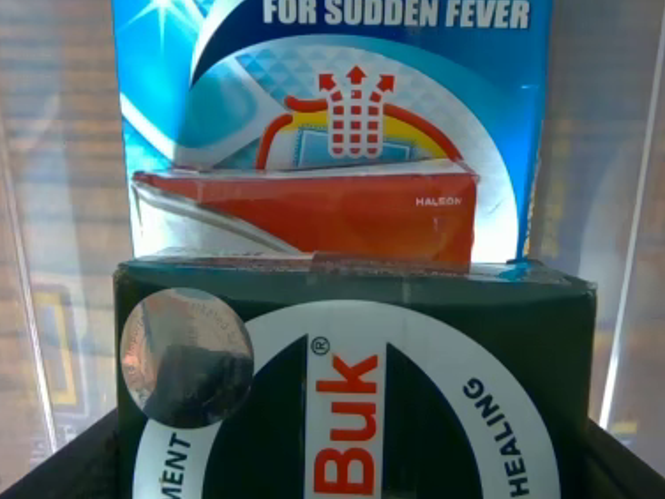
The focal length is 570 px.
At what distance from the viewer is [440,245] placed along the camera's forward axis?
0.392ft

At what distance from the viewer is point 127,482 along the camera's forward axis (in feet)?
0.249

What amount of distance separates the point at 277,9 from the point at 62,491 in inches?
4.21

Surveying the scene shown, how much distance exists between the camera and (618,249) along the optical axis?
0.602ft

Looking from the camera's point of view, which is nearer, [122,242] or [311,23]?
[311,23]

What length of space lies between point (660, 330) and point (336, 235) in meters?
0.139

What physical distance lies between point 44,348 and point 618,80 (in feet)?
0.662

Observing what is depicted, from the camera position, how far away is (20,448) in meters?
0.208

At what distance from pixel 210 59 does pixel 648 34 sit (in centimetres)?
12.5

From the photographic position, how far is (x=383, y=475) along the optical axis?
7.2cm

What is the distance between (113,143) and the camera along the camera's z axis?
0.565 ft

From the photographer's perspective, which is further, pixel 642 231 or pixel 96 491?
pixel 642 231

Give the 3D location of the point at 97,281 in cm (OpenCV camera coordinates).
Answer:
(-7.5, 1.0, 18.7)

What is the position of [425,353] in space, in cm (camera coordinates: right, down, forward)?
(1.2, 1.3, 7.0)

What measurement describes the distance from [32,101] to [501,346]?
0.156m

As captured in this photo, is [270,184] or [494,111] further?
[494,111]

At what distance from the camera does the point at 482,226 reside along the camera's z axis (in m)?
0.149

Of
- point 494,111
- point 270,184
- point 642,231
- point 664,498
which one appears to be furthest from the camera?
point 642,231

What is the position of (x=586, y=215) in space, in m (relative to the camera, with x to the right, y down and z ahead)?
(0.081, -0.011, 0.180)

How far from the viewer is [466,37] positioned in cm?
13.3

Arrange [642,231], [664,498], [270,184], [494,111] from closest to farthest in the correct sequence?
1. [664,498]
2. [270,184]
3. [494,111]
4. [642,231]

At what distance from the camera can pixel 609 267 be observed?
18.6cm
